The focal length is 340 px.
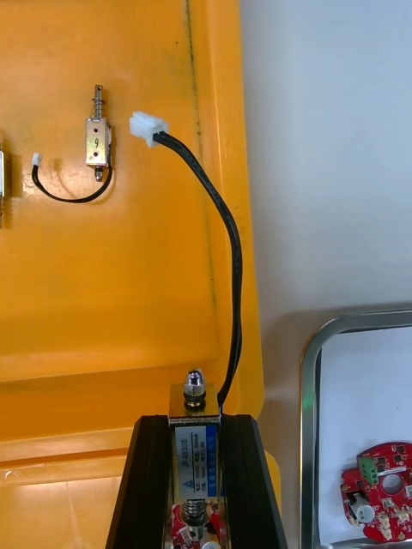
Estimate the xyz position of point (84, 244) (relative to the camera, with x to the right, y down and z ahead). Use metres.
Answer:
(-0.083, -0.016, 0.248)

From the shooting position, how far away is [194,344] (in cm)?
26.8

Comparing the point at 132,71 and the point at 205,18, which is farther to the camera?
the point at 132,71

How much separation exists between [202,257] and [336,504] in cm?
26.1

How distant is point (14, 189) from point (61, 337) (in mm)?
115

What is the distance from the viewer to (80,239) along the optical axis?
24.7 centimetres

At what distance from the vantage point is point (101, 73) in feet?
0.740

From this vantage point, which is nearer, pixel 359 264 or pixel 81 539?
pixel 359 264

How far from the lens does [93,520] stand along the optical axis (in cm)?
29.6

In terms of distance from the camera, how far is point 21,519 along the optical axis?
0.957 feet

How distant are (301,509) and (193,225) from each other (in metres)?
0.251

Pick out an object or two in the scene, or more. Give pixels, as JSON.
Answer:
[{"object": "white plug", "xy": [148, 129]}]

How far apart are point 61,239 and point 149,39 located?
5.91 inches

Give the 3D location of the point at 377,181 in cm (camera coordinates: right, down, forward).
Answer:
(13.4, -6.3, 25.0)

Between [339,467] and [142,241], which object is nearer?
[142,241]

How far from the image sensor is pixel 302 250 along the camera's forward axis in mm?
258

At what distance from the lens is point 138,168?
239 mm

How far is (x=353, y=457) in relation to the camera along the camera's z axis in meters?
0.295
